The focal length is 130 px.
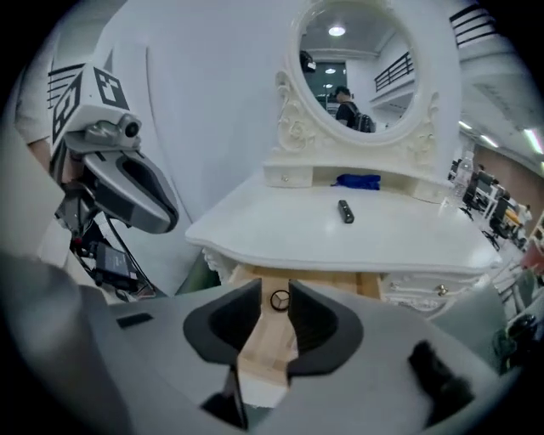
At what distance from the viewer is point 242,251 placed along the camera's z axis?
0.237m

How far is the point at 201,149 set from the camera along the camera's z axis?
1.974 ft

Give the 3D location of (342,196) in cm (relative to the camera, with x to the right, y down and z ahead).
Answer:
(21.2, -6.5, 37.0)

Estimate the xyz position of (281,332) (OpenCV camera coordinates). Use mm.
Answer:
(14, 243, 216)

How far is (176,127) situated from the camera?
54.6 cm

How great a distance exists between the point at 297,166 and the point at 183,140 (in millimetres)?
705

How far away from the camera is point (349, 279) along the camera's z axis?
0.952ft

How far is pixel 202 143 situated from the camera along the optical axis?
0.574 metres

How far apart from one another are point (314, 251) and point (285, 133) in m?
0.452

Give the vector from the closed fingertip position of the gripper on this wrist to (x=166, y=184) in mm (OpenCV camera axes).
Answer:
(-121, -91, 15)

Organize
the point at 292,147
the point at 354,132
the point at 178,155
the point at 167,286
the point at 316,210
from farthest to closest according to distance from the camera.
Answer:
the point at 167,286
the point at 178,155
the point at 292,147
the point at 354,132
the point at 316,210

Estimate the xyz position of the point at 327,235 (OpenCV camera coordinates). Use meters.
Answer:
(0.106, 0.037, 0.246)

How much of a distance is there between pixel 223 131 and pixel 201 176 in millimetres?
332

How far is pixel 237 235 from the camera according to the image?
0.897 ft

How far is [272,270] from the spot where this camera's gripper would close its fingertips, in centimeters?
25.8

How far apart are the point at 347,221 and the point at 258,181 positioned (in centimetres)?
40.3

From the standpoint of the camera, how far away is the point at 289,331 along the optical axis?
216mm

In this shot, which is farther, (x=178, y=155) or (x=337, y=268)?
(x=178, y=155)

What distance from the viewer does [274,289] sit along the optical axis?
0.991 feet

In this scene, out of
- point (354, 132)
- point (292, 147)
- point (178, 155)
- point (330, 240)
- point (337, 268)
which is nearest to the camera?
point (337, 268)

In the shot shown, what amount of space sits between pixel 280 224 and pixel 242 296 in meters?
0.220

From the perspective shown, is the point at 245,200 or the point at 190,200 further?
the point at 190,200

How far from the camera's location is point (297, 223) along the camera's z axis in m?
0.288

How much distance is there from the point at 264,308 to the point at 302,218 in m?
0.232

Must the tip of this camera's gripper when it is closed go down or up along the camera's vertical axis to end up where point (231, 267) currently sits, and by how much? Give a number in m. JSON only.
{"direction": "down", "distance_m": 0.099}

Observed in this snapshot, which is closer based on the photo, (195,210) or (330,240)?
(330,240)

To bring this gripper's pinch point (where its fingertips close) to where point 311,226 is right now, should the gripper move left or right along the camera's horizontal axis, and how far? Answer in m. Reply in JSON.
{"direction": "right", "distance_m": 0.087}
